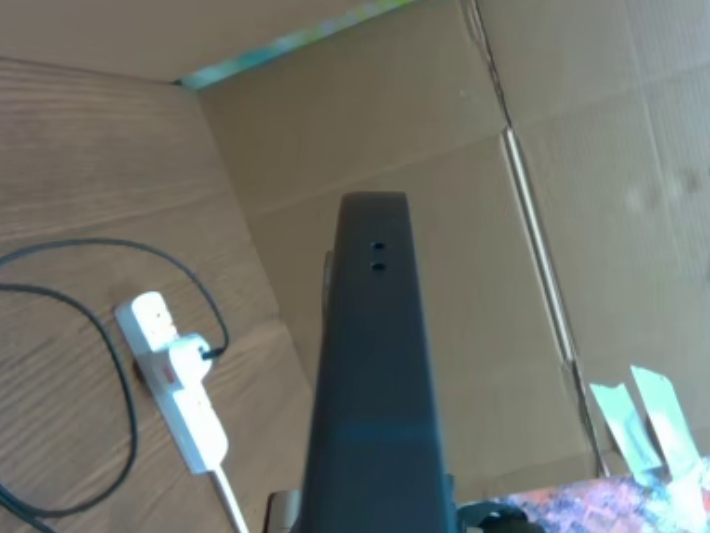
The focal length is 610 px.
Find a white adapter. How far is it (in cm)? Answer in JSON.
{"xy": [175, 368], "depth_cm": 61.5}
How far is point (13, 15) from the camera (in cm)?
50.3
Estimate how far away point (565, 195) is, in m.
0.901
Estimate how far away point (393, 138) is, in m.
0.911
